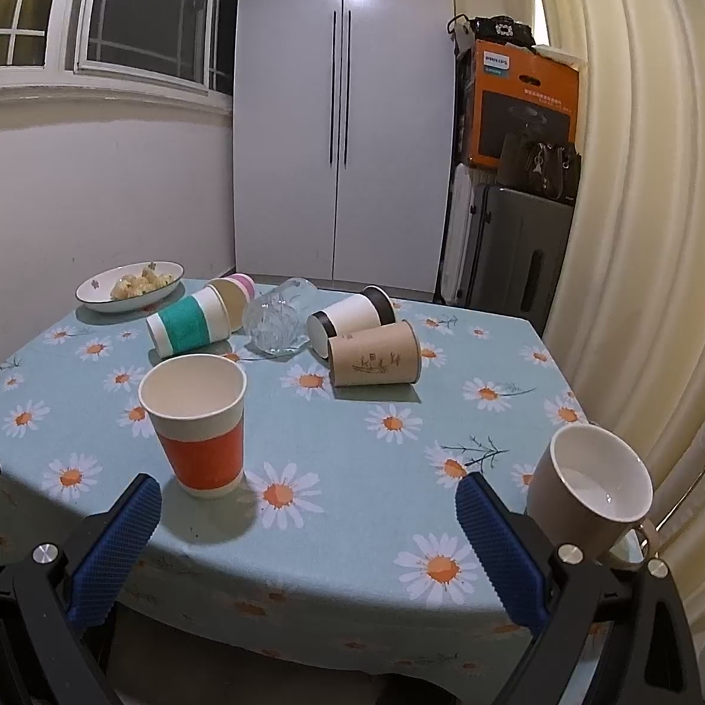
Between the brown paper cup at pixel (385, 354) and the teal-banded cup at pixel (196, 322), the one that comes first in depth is the brown paper cup.
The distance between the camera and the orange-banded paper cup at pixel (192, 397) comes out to 0.263 m.
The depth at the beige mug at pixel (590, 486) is 0.236 m.
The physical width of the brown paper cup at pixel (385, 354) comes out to 0.057 m.
